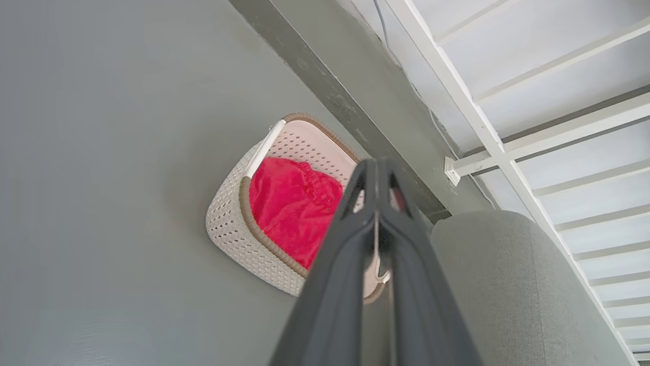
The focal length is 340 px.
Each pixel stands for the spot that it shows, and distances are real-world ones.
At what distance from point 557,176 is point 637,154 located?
24.3 cm

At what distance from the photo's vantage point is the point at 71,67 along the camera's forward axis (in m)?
0.459

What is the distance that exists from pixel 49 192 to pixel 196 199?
172mm

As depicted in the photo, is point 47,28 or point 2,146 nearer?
point 2,146

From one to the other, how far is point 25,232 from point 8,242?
1.7 cm

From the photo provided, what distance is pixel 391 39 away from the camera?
97.5 cm

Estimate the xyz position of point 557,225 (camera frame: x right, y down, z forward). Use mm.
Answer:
(795, 149, 1077)

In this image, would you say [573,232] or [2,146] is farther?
[573,232]

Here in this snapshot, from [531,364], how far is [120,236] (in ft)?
1.938

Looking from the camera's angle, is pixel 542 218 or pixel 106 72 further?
pixel 542 218

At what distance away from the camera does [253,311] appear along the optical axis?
1.766 feet

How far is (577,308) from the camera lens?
1.897 feet

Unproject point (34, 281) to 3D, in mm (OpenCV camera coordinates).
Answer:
(-303, 103, 381)

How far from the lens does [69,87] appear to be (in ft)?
1.481

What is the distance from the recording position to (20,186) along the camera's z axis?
0.394 metres

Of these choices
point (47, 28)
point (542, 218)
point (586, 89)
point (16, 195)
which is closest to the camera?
point (16, 195)

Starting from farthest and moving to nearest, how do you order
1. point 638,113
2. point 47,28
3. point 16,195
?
point 638,113, point 47,28, point 16,195

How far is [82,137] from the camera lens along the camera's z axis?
449 mm

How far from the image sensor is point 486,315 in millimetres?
550

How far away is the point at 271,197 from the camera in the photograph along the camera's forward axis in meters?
0.541

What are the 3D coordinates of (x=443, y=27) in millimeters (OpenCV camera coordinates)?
(304, -401, 800)

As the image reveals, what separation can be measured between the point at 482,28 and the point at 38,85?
0.886 metres

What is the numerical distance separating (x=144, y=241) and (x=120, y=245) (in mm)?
29
